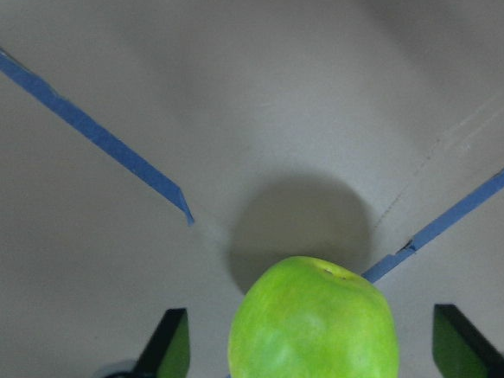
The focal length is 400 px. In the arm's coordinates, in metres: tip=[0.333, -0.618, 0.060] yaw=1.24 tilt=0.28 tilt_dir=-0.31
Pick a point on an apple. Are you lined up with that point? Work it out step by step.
Apple: at (313, 319)
Where the gripper would land: (304, 281)
Gap right in the image ≈ 0.003 m
Gap up in the image ≈ -0.009 m
Image right, in the arm's axes = (cos(yaw), sin(yaw)) = (cos(1.24), sin(1.24)) = (0.325, 0.946)
Image up, in the arm's axes = (-sin(yaw), cos(yaw)) = (-0.946, 0.325)
Move = gap right × image right + gap up × image up = 0.003 × (0.325, 0.946) + (-0.009) × (-0.946, 0.325) = (0.009, 0.000) m
Target = tip + move = (0.333, -0.618) + (0.009, 0.000) = (0.342, -0.618) m
Distance to move = √(0.009² + 0.000²) = 0.009 m
Lined up (within 0.02 m)? 0.009 < 0.02, so yes
